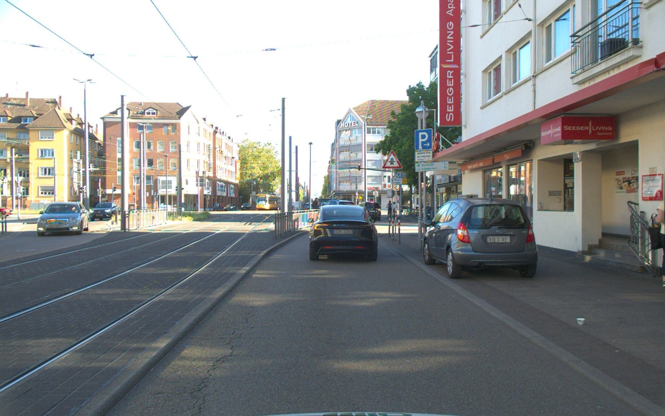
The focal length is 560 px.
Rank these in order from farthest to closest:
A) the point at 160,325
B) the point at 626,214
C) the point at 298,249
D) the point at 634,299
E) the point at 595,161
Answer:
the point at 298,249 → the point at 626,214 → the point at 595,161 → the point at 634,299 → the point at 160,325

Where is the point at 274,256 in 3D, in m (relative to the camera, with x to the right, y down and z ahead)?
(-1.84, 1.43, 16.18)

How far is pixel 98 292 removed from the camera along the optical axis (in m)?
9.29

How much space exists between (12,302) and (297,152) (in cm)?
4490

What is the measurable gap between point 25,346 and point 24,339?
43 cm

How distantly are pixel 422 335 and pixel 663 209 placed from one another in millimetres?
5756

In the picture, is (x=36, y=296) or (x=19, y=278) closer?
(x=36, y=296)

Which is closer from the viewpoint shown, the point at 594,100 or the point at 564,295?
the point at 564,295

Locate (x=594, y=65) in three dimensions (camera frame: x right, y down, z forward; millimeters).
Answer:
(6149, -3166, 13379)

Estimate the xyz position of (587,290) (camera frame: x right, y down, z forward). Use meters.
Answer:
(4.26, 1.39, 9.53)

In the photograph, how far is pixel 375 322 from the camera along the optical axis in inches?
287

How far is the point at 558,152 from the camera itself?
52.6ft

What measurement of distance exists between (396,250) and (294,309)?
1035 centimetres

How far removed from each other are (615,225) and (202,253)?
1226 centimetres

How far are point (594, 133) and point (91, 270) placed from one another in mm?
11478

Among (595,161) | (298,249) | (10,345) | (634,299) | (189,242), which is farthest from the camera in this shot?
(189,242)

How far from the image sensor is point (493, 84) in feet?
85.3

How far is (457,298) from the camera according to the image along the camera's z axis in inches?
363

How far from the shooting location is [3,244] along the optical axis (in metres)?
21.9

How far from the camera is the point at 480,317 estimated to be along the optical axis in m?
7.66

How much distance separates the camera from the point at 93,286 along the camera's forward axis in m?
10.2

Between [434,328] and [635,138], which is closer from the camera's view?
[434,328]

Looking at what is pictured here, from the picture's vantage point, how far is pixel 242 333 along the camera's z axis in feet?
22.1
